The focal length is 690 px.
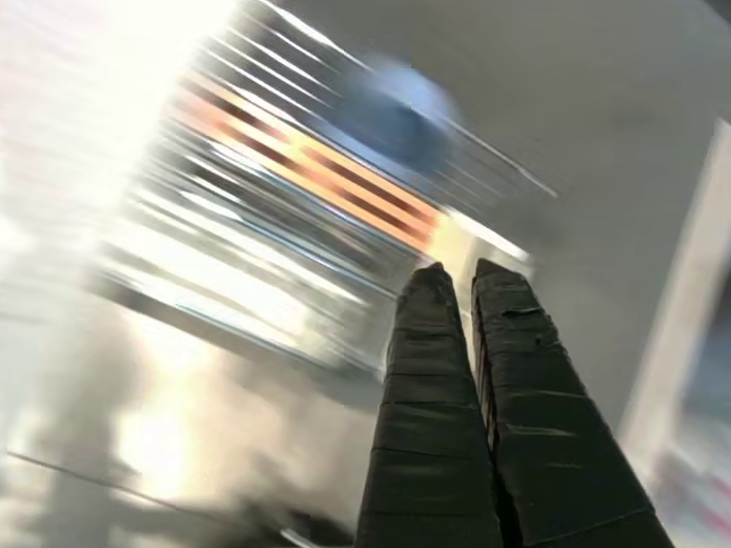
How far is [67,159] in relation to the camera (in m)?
0.277

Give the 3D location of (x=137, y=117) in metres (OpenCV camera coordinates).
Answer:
(-0.092, -0.063, 0.287)

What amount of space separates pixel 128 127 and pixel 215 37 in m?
0.054

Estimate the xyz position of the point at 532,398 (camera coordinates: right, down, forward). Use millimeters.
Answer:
(24, 18, 95)

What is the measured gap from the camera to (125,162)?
0.931 ft

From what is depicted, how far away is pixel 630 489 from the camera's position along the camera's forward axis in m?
0.078

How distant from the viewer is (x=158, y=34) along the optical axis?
0.957 ft

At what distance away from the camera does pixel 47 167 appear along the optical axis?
0.275 meters

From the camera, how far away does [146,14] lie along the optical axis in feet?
0.954

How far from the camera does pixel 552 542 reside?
0.236 feet

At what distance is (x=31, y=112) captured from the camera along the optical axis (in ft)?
0.901

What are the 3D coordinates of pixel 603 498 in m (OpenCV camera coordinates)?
(0.028, 0.026, 0.077)

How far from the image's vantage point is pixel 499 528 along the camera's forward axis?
75mm
